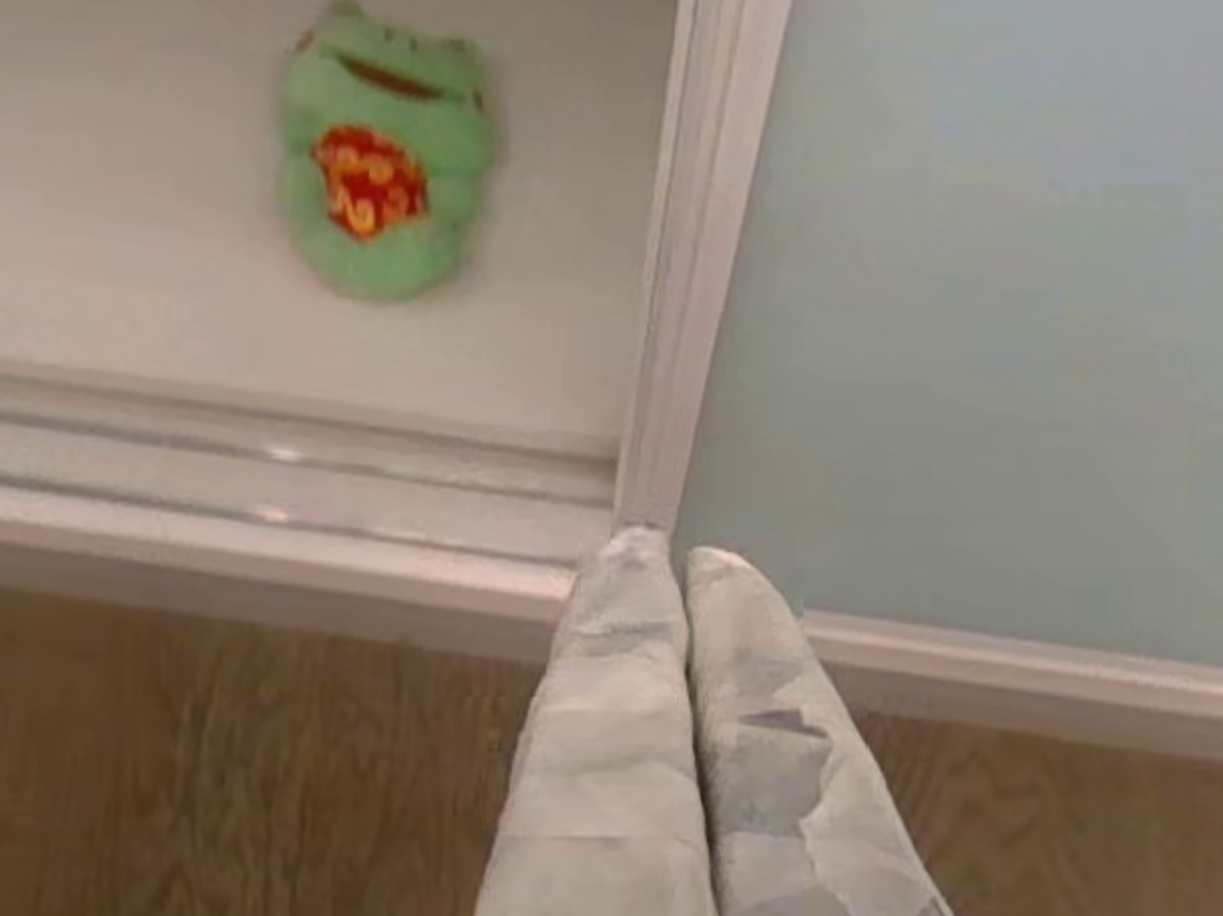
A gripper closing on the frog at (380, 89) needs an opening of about 12 centimeters.
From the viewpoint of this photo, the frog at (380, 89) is 73 centimeters away.
